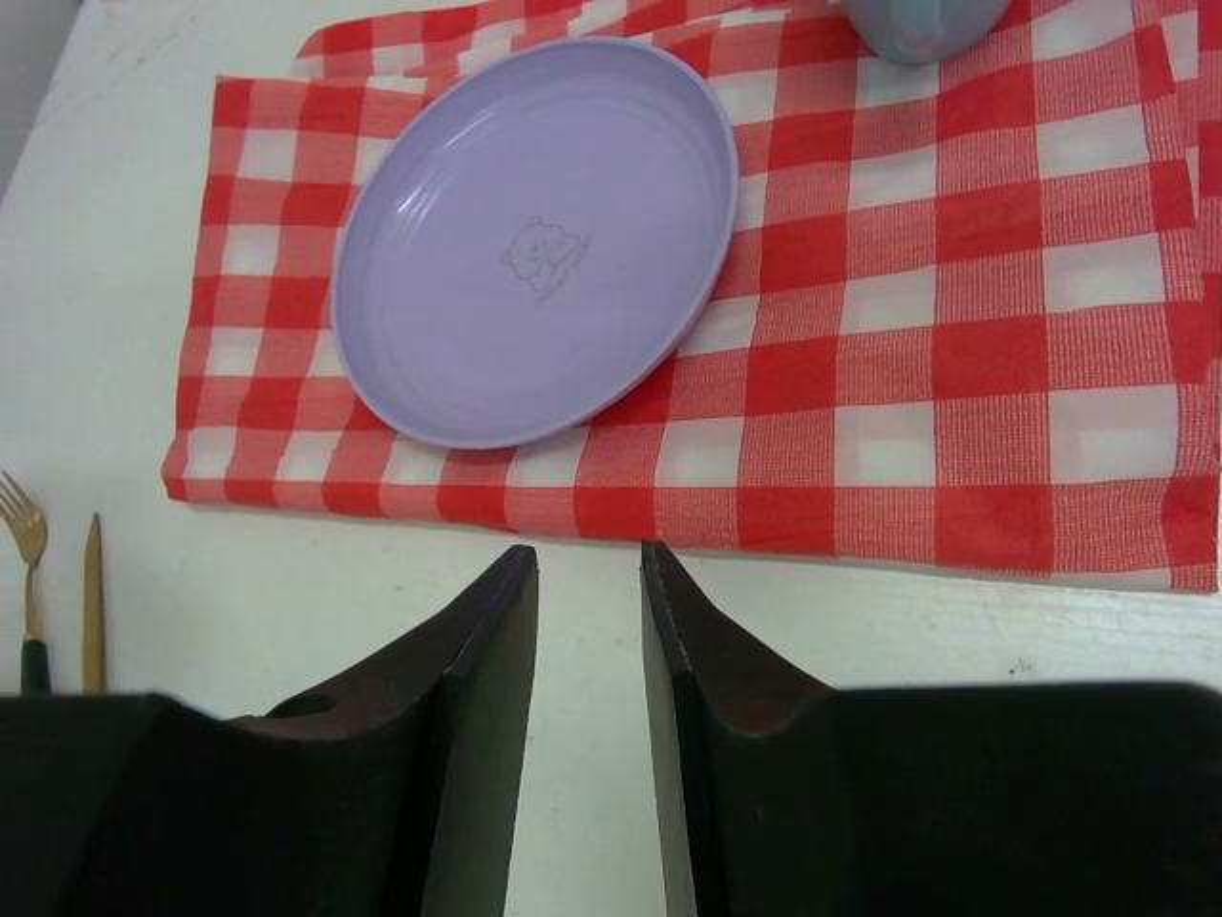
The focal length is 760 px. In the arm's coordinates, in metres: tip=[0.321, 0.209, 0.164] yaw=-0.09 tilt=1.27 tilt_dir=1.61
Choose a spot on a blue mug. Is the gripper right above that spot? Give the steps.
Blue mug: at (902, 29)
Where the gripper would land: (743, 639)
Error right in the picture ≈ 0.083 m
Error up in the picture ≈ 0.215 m
Picture right, in the arm's axes = (cos(yaw), sin(yaw)) = (cos(-0.09), sin(-0.09)) = (0.996, -0.090)
Picture up, in the arm's axes = (-sin(yaw), cos(yaw)) = (0.090, 0.996)
Move = error right × picture right + error up × picture up = 0.083 × (0.996, -0.090) + 0.215 × (0.090, 0.996) = (0.102, 0.207) m
Target = tip + move = (0.321, 0.209) + (0.102, 0.207) = (0.423, 0.416) m
Distance to move = √(0.102² + 0.207²) = 0.231 m
Lined up (within 0.02 m)? 0.231 ≥ 0.02, so no
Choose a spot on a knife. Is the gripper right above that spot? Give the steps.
Knife: at (96, 625)
Where the gripper would land: (743, 639)
Error right in the picture ≈ -0.357 m
Error up in the picture ≈ 0.031 m
Picture right, in the arm's axes = (cos(yaw), sin(yaw)) = (cos(-0.09), sin(-0.09)) = (0.996, -0.090)
Picture up, in the arm's axes = (-sin(yaw), cos(yaw)) = (0.090, 0.996)
Move = error right × picture right + error up × picture up = -0.357 × (0.996, -0.090) + 0.031 × (0.090, 0.996) = (-0.353, 0.063) m
Target = tip + move = (0.321, 0.209) + (-0.353, 0.063) = (-0.032, 0.272) m
Distance to move = √((-0.353)² + 0.063²) = 0.359 m
Lined up (within 0.02 m)? 0.359 ≥ 0.02, so no
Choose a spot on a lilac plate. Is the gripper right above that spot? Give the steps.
Lilac plate: at (531, 249)
Where the gripper would land: (743, 639)
Error right in the picture ≈ -0.085 m
Error up in the picture ≈ 0.181 m
Picture right, in the arm's axes = (cos(yaw), sin(yaw)) = (cos(-0.09), sin(-0.09)) = (0.996, -0.090)
Picture up, in the arm's axes = (-sin(yaw), cos(yaw)) = (0.090, 0.996)
Move = error right × picture right + error up × picture up = -0.085 × (0.996, -0.090) + 0.181 × (0.090, 0.996) = (-0.068, 0.188) m
Target = tip + move = (0.321, 0.209) + (-0.068, 0.188) = (0.253, 0.397) m
Distance to move = √((-0.068)² + 0.188²) = 0.200 m
Lined up (within 0.02 m)? 0.200 ≥ 0.02, so no
